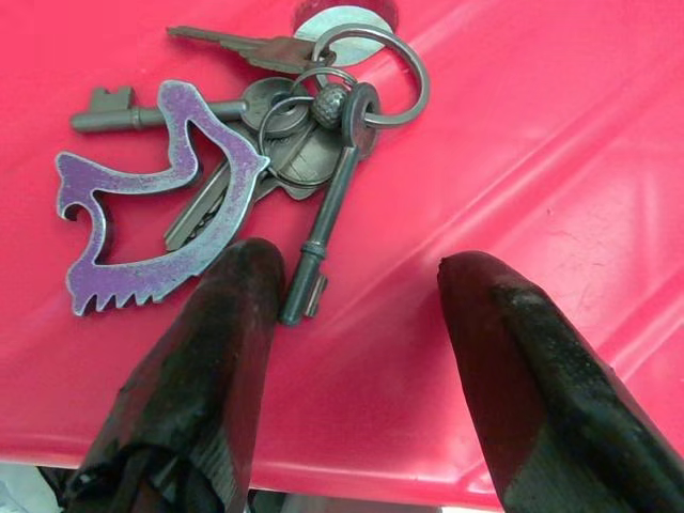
Estimate depth: the keys at pixel (270, 142). Tell me briefly. That's 11.4 cm.
Guess how far the surface at (495, 129) is from the lens. Tell me briefly. I'd estimate 12.1 cm.
Estimate how far from the lens the surface at (304, 76) is. Tell me briefly. Approximately 11.3 cm.
Measure the straight-line distance from the surface at (339, 398) to the keys at pixel (270, 142). Tell me briefly. Estimated: 6.8 cm.
How far back from the lens is the surface at (435, 174)? Tell me briefly. I'd say 11.8 cm.
